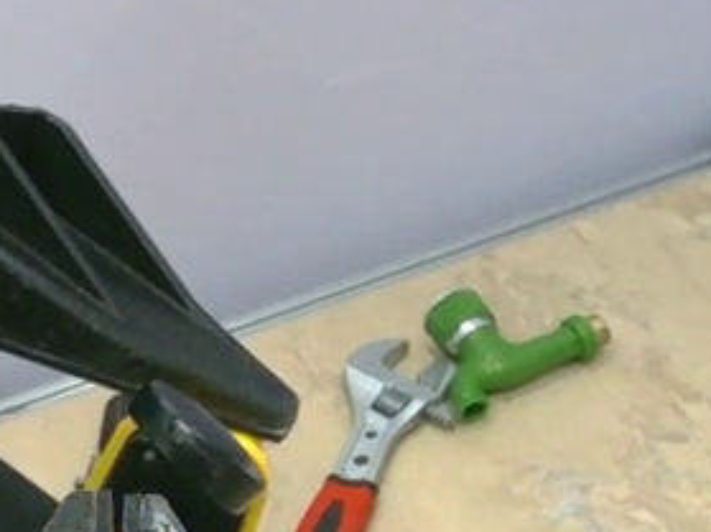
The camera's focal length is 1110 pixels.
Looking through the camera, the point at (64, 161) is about 21.4 cm away.
